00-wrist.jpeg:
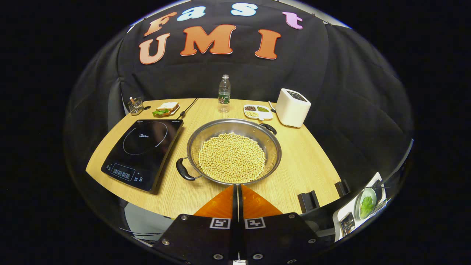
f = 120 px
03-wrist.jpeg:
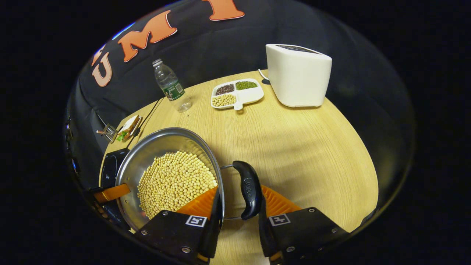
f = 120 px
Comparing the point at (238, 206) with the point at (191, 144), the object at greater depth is the point at (191, 144).
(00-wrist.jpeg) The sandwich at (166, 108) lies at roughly 53.1 centimetres from the camera.
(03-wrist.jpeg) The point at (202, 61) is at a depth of 40.9 centimetres.
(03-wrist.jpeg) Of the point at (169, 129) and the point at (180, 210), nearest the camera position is the point at (180, 210).
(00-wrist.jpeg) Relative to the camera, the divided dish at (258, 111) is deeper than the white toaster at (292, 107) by 15.0 centimetres.
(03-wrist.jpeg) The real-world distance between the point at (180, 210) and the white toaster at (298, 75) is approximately 27.4 centimetres.
